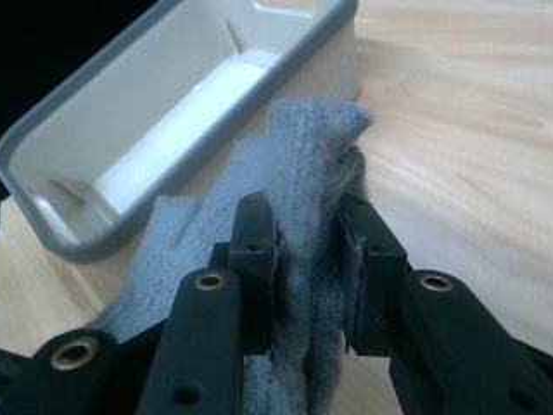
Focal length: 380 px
Question: Which of these two is further from the camera: pixel (351, 73), pixel (517, 319)?
Answer: Pixel (351, 73)

Question: Pixel (54, 248) is how far from pixel (517, 319)?
Answer: 24.6 cm

Question: Of pixel (47, 161) and pixel (244, 73), which is a longer way from the camera?
Answer: Pixel (244, 73)

Question: For this photo, is pixel (370, 42) or pixel (54, 248) closer to the camera?
Answer: Pixel (54, 248)

Question: What's the 3D distance pixel (244, 73) to pixel (351, 73)?
Answer: 13.5 cm

Question: In this picture, how far from the camera is pixel (346, 218)?
Answer: 9.1 cm

